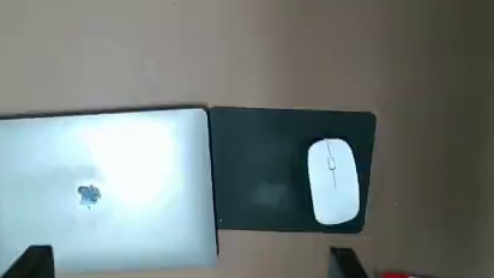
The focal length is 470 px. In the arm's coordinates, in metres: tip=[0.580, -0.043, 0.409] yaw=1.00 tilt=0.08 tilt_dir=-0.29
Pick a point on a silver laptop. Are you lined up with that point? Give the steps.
Silver laptop: pixel (112, 189)
Where the gripper would land: (210, 74)
Gap right in the image ≈ -0.124 m
Gap up in the image ≈ -0.142 m
Image right, in the arm's axes = (cos(yaw), sin(yaw)) = (cos(1.00), sin(1.00)) = (0.540, 0.841)
Image up, in the arm's axes = (-sin(yaw), cos(yaw)) = (-0.841, 0.540)
Move = gap right × image right + gap up × image up = -0.124 × (0.540, 0.841) + (-0.142) × (-0.841, 0.540) = (0.052, -0.181) m
New position = tip + move = (0.580, -0.043) + (0.052, -0.181) = (0.632, -0.224) m
Distance to move = √(0.052² + (-0.181)²) = 0.188 m
Lined up (within 0.02 m)? 0.188 ≥ 0.02, so no
